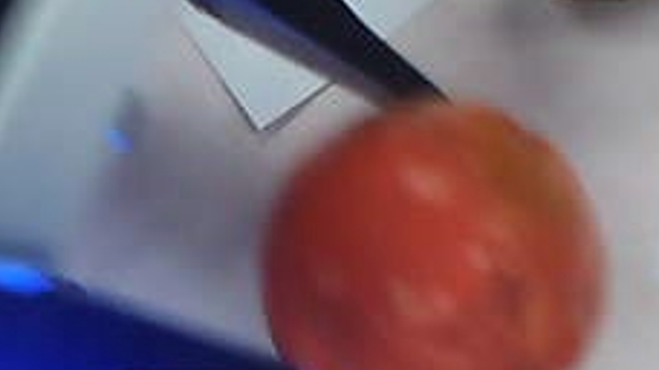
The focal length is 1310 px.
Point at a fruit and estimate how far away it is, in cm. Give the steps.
Location: (437, 261)
Opposite edges: (293, 363), (575, 176)
Span in the image = √((575 - 293)² + (363 - 176)²) = 338 px
Physical span ≈ 7.3 cm
Distance = focal length × physical span / span in the image = 1310 × 7.3 / 338 = 28.3 cm
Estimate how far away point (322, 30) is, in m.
0.29
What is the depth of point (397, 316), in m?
0.27
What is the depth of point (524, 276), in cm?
26.8
